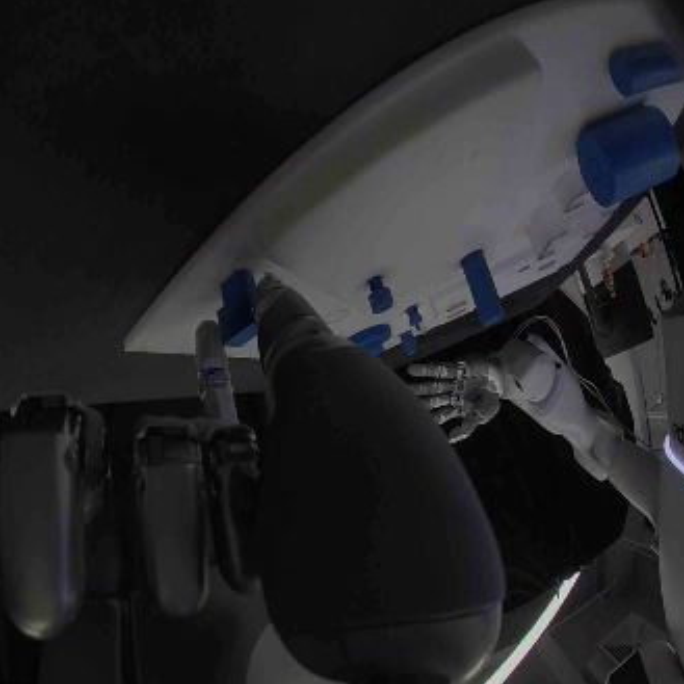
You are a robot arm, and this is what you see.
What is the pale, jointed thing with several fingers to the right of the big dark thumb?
It is another robot hand, attached to a robot arm.
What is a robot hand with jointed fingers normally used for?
Grasping and handling objects
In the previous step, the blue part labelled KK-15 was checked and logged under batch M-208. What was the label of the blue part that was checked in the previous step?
The blue part was labelled KK-15.
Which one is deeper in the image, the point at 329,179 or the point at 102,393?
the point at 102,393
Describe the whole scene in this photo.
A robot hand reaches toward a pale work surface, with its dark fingers filling much of the near view. Several blue pieces of different shapes sit on the surface, and another robot hand and arm are visible to the right. The surroundings are dim, with some equipment and a bright strip of light in the background.
